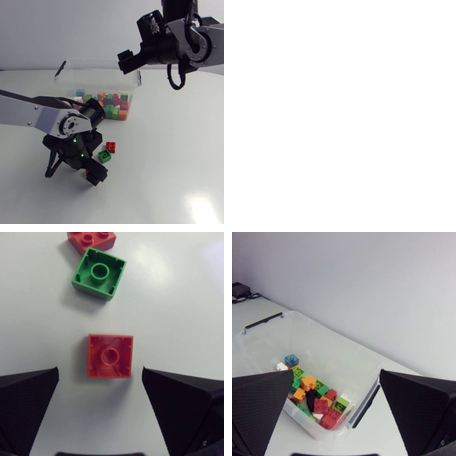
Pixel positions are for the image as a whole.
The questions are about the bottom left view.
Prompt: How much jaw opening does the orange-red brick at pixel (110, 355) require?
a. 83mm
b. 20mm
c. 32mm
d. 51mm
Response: c. 32mm

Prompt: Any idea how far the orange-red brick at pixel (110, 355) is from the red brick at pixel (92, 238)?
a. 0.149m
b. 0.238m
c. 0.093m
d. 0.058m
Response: c. 0.093m

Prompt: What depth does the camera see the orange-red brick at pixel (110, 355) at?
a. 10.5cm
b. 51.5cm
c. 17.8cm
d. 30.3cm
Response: a. 10.5cm

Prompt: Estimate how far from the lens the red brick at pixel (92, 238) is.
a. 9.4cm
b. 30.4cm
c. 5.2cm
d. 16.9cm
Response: a. 9.4cm

